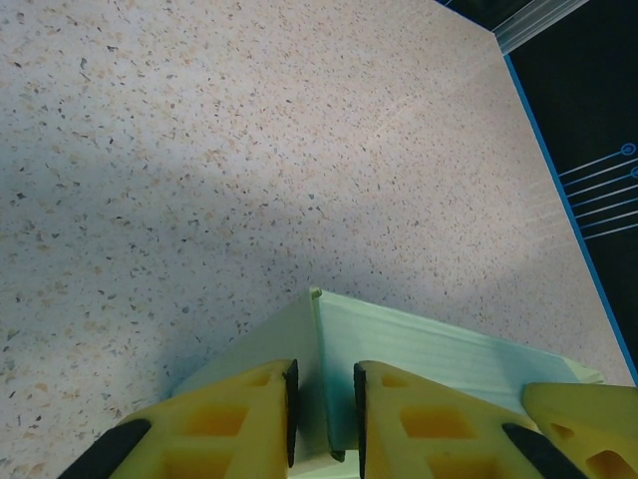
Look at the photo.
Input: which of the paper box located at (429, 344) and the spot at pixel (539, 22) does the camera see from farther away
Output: The spot at pixel (539, 22) is farther.
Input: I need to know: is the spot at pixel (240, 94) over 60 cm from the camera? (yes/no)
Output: No.
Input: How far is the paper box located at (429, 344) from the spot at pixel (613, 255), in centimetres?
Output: Around 63.4 cm.
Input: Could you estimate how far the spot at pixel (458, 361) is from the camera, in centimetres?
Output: Around 13.1 cm.
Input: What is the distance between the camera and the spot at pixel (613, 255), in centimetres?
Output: I'd estimate 59.8 cm.
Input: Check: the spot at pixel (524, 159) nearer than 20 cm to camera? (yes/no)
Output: No.
